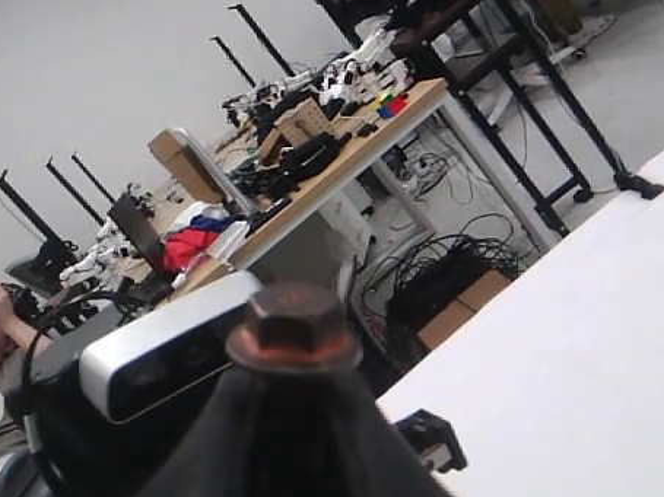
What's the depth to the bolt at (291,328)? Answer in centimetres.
About 10.6cm

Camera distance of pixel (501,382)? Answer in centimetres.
About 67.4cm

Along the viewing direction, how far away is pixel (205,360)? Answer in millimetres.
About 262mm

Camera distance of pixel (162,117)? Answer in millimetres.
About 3919mm

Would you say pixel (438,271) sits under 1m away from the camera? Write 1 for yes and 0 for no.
0

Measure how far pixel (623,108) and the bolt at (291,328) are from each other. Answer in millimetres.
About 3031mm

